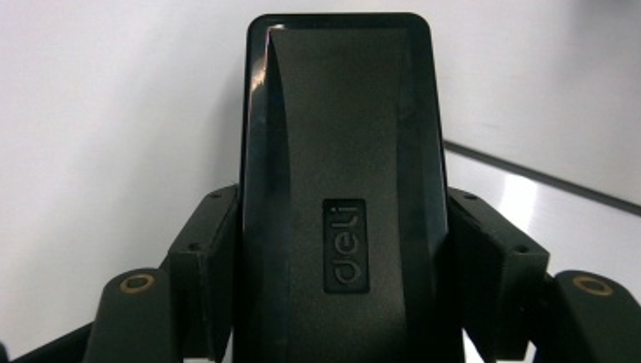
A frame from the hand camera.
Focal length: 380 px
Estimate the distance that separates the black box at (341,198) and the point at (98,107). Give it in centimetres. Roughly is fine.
11 cm or so.

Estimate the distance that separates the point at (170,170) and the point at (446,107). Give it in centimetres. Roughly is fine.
10 cm or so.

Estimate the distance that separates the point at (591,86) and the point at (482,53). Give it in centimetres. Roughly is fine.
4 cm or so.

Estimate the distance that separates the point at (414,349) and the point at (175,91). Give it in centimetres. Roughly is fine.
11 cm or so.

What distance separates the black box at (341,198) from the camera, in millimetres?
Maybe 80 mm.

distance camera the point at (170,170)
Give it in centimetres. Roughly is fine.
The point at (170,170) sits about 13 cm away.

